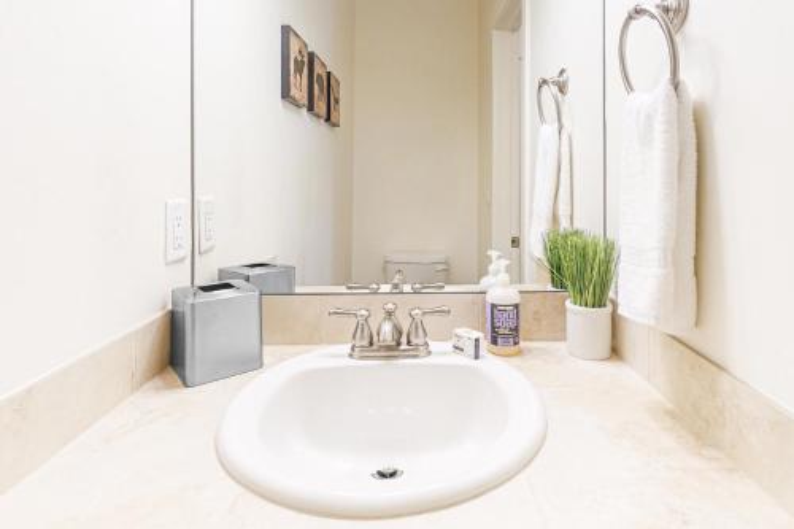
**Question:** Tell me how far into the scene the soap dispenser pump at 504,315 sits, measured from the camera. (in centimeters)
**Answer:** 127.5 centimeters or so.

**Question:** What's the distance to the gray tissue box at 215,331 from the camera position in centimeters?
**Answer:** Roughly 116.2 centimeters from the viewpoint.

**Question:** I want to know how far the white plant pot is from the camera. (in centimeters)
**Answer:** Roughly 126.7 centimeters.

**Question:** how far away is point 27,272 from the soap dispenser pump at 504,315
(in centimeters)
**Answer:** Straight line: 75.2 centimeters.

**Question:** For this image, determine the depth of the white hand towel at 659,210. (in centimeters)
**Answer:** Roughly 99.5 centimeters from the viewpoint.

**Question:** How far off is point 694,250 from whoever took this picture in centimeters?
**Answer:** It's 101.4 centimeters away.

